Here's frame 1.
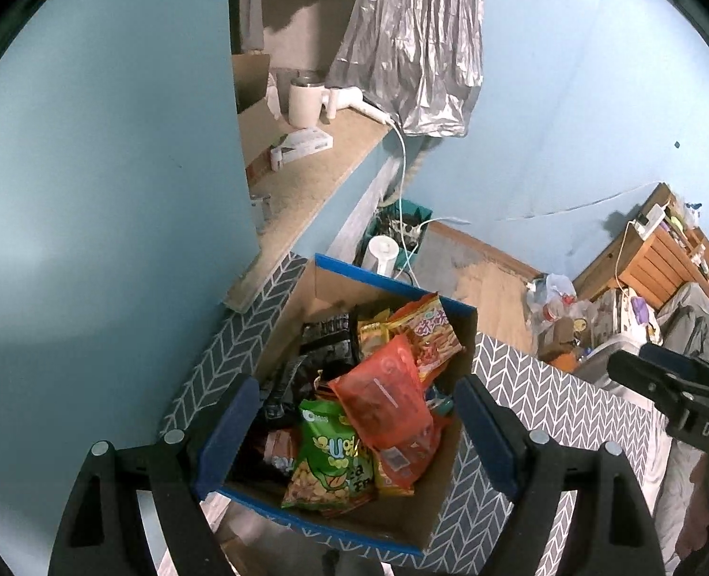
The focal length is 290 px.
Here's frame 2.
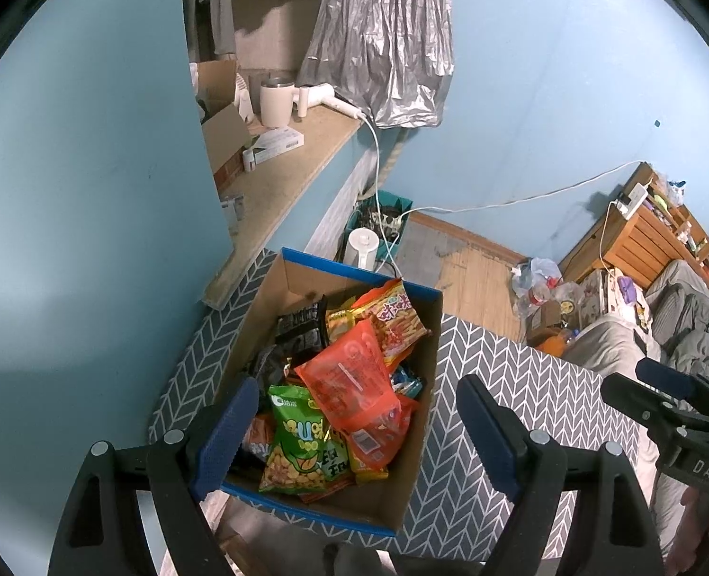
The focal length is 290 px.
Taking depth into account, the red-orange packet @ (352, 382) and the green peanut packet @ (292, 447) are nine centimetres apart.
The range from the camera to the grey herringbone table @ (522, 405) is forty centimetres.
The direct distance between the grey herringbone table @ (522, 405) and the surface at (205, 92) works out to eighty-two centimetres.
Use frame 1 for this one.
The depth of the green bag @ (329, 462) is twenty-four centimetres.
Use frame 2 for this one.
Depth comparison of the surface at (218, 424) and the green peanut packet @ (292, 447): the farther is the green peanut packet @ (292, 447).
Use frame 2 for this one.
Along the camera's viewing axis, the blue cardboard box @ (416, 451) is twenty-six centimetres out.
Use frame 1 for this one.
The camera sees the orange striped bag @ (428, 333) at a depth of thirty-one centimetres.
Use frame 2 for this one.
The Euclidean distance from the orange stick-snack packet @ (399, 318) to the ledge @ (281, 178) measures forty-one centimetres.
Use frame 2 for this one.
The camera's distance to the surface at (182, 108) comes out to twenty-two centimetres.
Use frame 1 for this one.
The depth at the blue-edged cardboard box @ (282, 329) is thirty-three centimetres.
